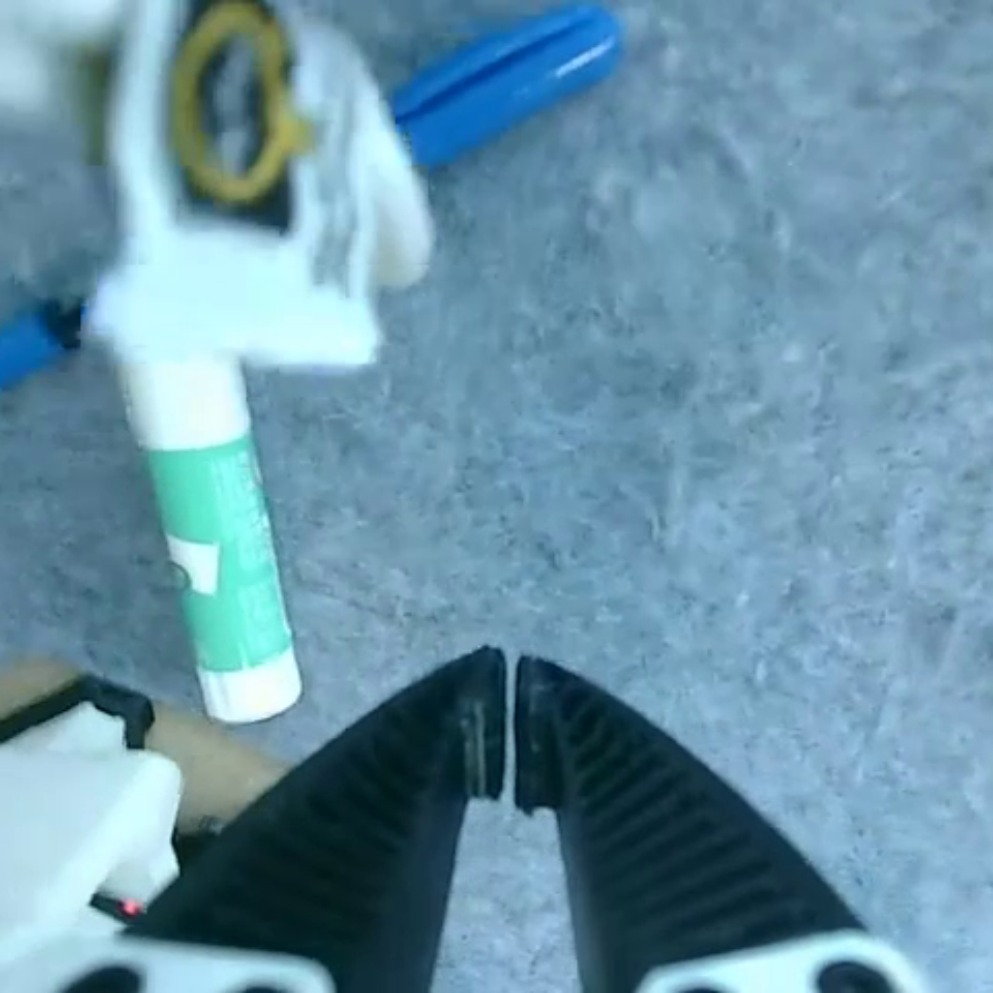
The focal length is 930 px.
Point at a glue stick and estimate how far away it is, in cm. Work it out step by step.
Position in the image: (187, 408)
Opposite edges: (167, 546), (270, 524)
Size in pixels = sqrt((270 - 167)^2 + (546 - 524)^2) = 105 px
Actual size ≈ 2.1 cm
Depth = focal length * actual size / size in pixels = 930 * 2.1 / 105 = 18.6 cm
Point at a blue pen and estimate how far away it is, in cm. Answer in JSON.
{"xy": [551, 56], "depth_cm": 15.9}
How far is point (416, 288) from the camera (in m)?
0.175
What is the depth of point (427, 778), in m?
0.103
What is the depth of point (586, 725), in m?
0.115
